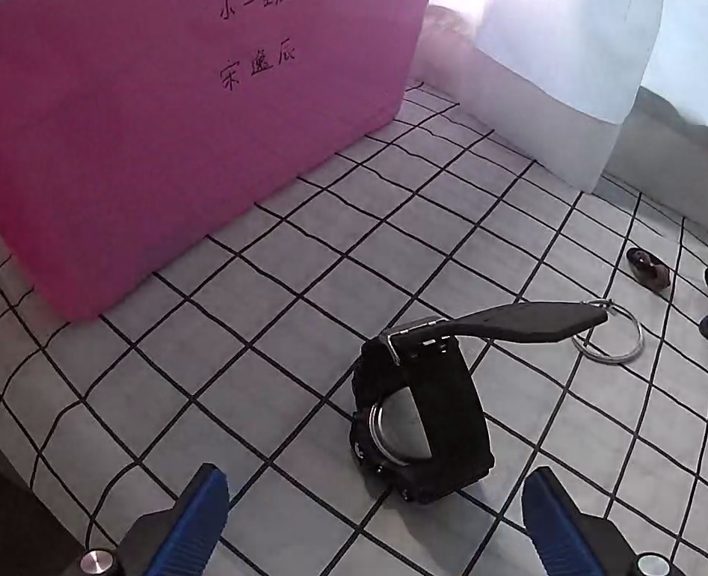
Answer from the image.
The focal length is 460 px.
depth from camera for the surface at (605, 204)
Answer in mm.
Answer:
328mm
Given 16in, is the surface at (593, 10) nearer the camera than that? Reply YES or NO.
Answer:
YES
